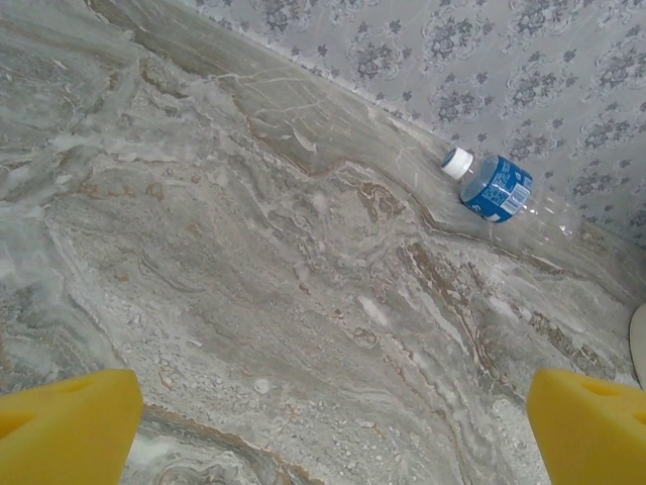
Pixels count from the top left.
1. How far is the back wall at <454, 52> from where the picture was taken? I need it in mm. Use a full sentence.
The distance from the camera to the back wall at <454, 52> is 432 mm.
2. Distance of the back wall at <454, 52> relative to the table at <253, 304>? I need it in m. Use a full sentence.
The vector from the table at <253, 304> to the back wall at <454, 52> has a length of 0.349 m.
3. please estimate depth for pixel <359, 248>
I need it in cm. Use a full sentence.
From where the picture was taken, pixel <359, 248> is about 36.3 cm away.
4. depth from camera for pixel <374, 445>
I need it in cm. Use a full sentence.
The camera is separated from pixel <374, 445> by 28.5 cm.
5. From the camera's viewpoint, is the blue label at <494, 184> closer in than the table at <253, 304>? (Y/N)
N.
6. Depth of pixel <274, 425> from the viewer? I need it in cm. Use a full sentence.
Looking through the camera, pixel <274, 425> is about 26.3 cm away.
